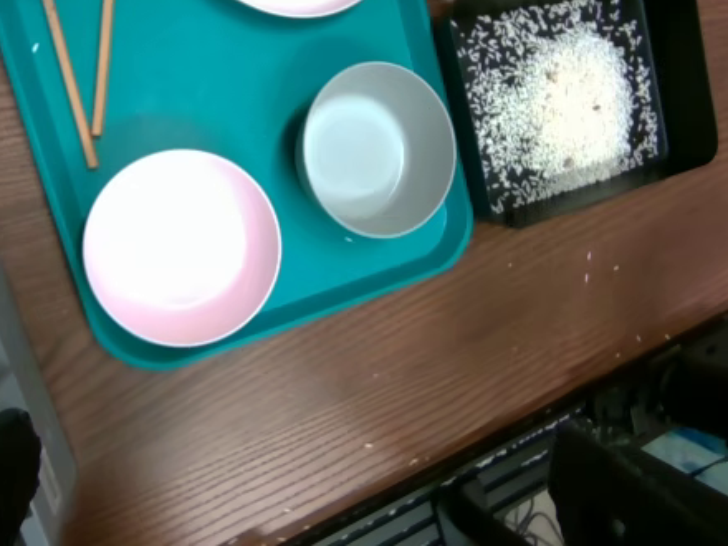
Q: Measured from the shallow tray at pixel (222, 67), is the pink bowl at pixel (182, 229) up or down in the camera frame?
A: Down
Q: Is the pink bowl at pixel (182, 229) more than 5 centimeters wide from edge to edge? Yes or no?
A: Yes
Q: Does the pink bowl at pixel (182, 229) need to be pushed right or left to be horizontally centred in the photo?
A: Right
